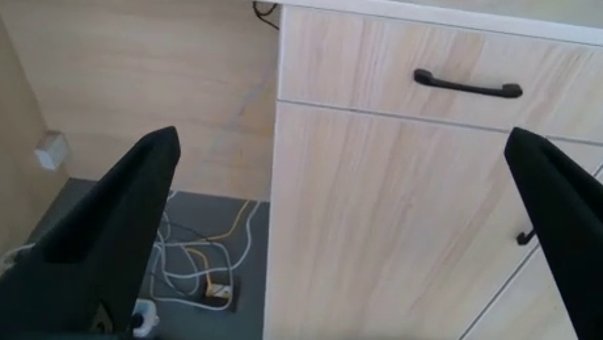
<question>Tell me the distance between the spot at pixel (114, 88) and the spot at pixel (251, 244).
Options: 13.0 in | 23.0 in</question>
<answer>23.0 in</answer>
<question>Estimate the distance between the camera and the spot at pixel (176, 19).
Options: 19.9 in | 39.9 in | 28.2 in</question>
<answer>39.9 in</answer>
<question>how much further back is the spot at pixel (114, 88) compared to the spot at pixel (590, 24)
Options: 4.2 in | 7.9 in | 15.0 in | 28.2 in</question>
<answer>28.2 in</answer>
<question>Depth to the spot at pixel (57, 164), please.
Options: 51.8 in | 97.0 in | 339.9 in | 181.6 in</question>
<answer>51.8 in</answer>
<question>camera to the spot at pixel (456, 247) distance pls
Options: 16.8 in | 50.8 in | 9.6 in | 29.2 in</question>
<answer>29.2 in</answer>
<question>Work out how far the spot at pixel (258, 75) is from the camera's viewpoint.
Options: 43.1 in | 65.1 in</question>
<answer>43.1 in</answer>
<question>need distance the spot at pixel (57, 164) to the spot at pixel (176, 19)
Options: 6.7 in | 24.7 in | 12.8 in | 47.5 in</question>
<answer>24.7 in</answer>
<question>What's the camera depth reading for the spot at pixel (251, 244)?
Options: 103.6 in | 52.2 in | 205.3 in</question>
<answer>52.2 in</answer>
